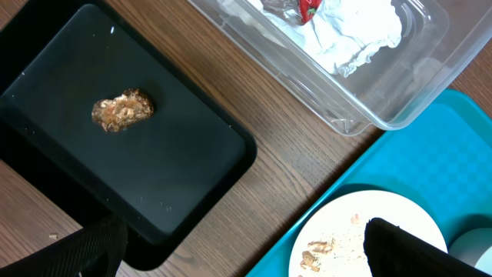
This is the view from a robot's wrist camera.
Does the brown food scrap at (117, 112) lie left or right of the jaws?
left
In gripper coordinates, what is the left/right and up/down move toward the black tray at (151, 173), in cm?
11.4 cm left and 9.5 cm down
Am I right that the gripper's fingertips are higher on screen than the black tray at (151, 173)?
no
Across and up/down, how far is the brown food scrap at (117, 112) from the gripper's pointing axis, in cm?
14.2 cm left and 2.2 cm down
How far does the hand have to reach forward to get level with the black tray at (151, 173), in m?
0.177 m
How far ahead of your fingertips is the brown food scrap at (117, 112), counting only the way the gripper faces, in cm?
18.6 cm
